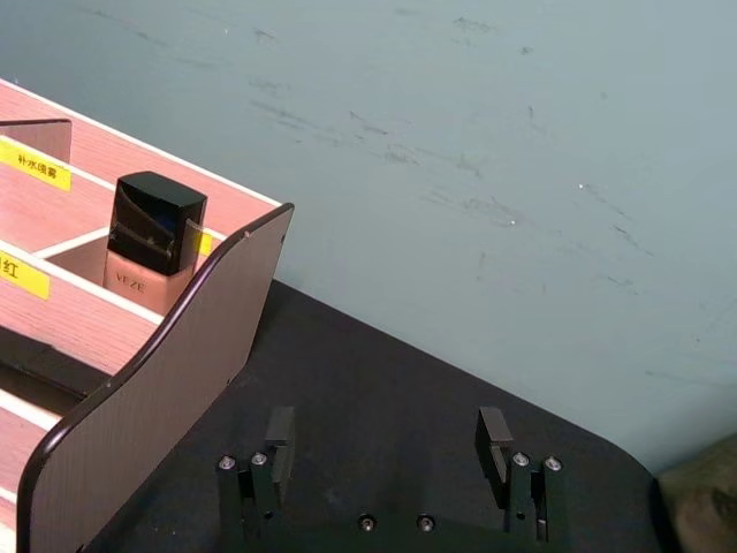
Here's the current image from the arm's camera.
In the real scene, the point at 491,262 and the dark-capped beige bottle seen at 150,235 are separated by 30.6 centimeters, point to point.
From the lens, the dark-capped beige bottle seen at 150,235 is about 22.4 centimeters away.
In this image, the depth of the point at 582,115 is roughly 36.6 centimeters.
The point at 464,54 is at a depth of 37.3 centimeters.
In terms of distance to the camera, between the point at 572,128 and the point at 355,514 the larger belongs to the point at 572,128.
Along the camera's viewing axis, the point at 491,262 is 43.1 centimeters out.
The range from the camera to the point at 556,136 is 37.7 centimeters.
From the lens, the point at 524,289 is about 43.2 centimeters away.
